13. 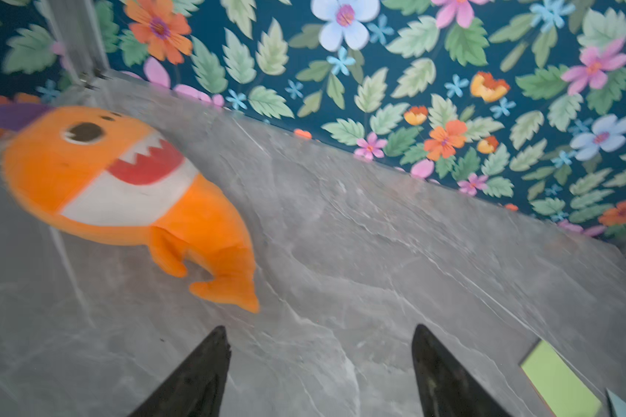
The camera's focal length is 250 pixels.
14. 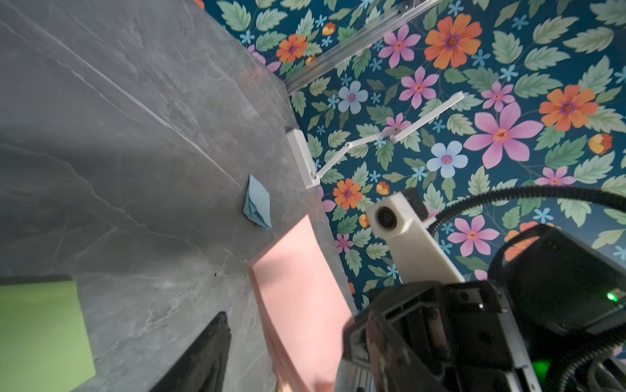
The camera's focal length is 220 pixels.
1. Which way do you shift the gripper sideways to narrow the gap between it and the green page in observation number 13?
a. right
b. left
a.
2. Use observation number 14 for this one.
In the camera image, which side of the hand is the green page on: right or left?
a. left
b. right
a.
